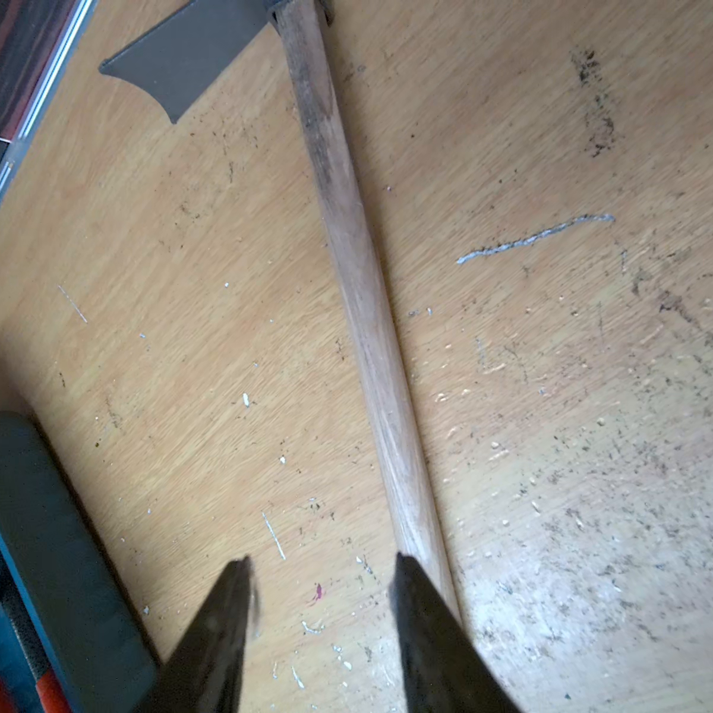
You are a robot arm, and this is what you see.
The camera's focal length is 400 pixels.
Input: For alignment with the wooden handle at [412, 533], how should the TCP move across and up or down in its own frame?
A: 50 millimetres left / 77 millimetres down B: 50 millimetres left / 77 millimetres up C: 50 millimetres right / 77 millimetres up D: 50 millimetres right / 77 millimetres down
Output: D: 50 millimetres right / 77 millimetres down
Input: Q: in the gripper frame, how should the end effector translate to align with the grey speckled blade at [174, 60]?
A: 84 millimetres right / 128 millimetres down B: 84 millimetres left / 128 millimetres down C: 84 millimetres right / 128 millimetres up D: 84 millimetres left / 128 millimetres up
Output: D: 84 millimetres left / 128 millimetres up
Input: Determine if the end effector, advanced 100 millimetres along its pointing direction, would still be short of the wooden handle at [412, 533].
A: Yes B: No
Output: B: No
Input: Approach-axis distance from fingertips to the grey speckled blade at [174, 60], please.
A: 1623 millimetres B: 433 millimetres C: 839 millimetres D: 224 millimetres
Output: D: 224 millimetres
